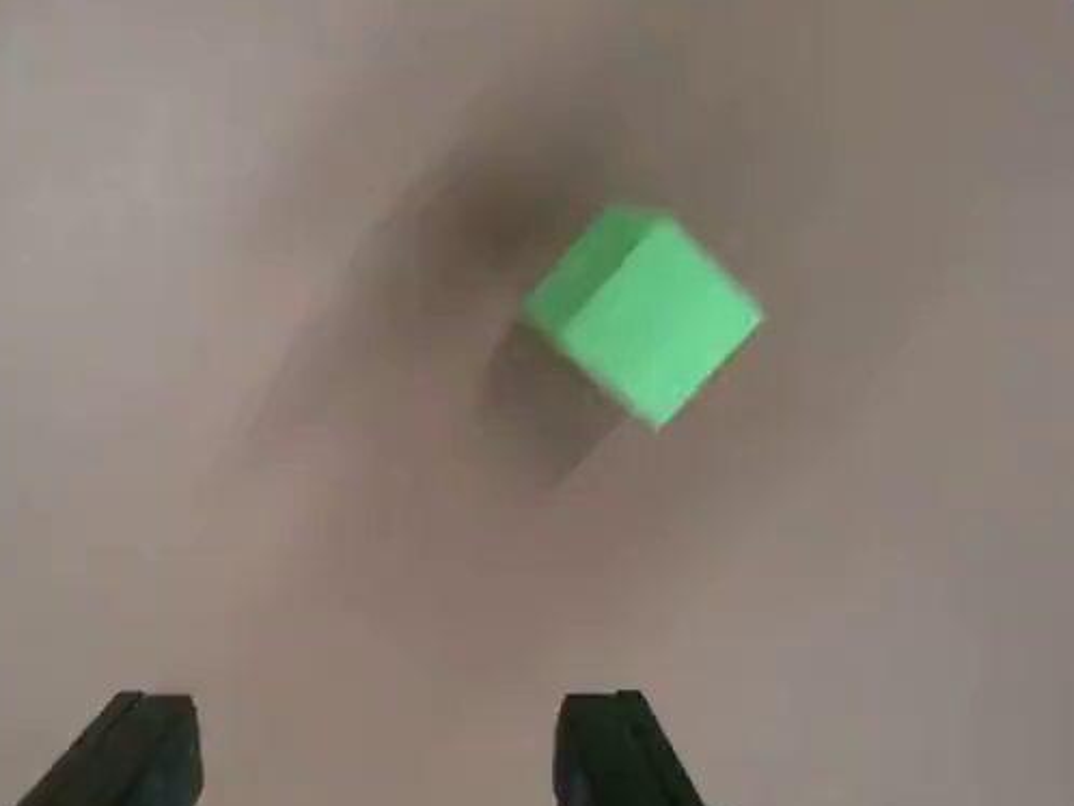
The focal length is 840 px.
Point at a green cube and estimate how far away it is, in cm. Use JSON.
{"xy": [641, 315], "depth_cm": 31.8}
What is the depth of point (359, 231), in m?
0.347
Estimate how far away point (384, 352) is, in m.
0.367
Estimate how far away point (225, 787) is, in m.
0.438
